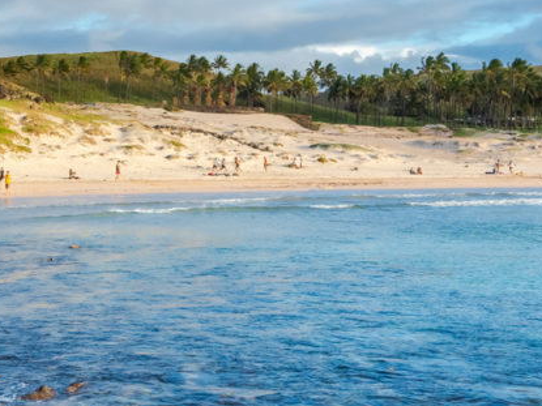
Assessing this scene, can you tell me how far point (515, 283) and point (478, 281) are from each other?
125 cm

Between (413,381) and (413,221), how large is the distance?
118ft

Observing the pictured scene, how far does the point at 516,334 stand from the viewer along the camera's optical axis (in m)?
21.0

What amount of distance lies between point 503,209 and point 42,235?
36800 mm

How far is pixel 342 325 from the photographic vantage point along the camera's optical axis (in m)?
21.5

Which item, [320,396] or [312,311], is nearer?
[320,396]

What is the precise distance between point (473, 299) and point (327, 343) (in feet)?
26.6

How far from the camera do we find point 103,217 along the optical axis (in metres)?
50.4

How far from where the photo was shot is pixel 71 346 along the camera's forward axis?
18557 millimetres

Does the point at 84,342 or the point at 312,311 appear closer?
the point at 84,342

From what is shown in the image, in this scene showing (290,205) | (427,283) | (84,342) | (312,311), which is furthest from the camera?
(290,205)

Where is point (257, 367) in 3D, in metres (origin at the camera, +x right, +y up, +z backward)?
(-0.32, -3.57, -17.36)

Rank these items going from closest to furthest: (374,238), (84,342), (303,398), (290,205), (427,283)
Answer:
(303,398)
(84,342)
(427,283)
(374,238)
(290,205)

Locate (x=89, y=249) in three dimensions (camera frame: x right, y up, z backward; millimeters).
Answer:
(-8341, -2136, -35184)

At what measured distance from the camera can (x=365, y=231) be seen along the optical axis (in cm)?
4522

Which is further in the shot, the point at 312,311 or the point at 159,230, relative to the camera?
the point at 159,230

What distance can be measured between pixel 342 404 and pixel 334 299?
10309 millimetres

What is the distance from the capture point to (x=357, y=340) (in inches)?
785

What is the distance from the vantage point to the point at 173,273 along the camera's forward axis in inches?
1160

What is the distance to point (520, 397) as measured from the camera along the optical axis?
51.7 ft

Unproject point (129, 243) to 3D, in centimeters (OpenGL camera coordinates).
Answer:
(-698, -197, -3795)

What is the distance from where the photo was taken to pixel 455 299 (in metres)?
25.8

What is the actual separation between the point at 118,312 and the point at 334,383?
27.5 ft
